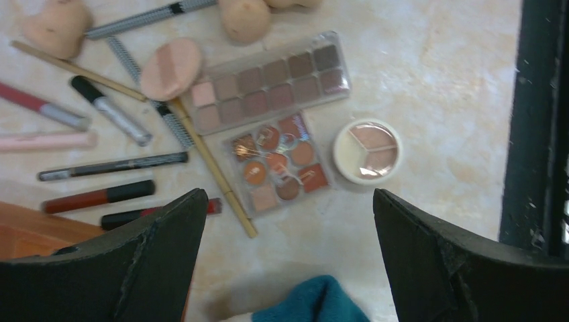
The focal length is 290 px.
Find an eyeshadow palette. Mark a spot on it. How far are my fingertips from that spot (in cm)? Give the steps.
Where the fingertips would meet: at (289, 198), depth: about 14.9 cm
Eyeshadow palette: at (289, 78), depth: about 23.4 cm
Ahead = object depth - fingertip depth = 23.4 - 14.9 = 8.5 cm
Right of the fingertips: about 0.0 cm
Down from the fingertips: about -8.6 cm
Distance = sqrt(ahead^2 + right^2 + down^2) = sqrt(8.5^2 + 0.0^2 + (-8.6)^2) = 12.1 cm
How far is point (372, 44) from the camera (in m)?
0.230
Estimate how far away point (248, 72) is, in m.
0.241
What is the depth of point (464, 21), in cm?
22.1
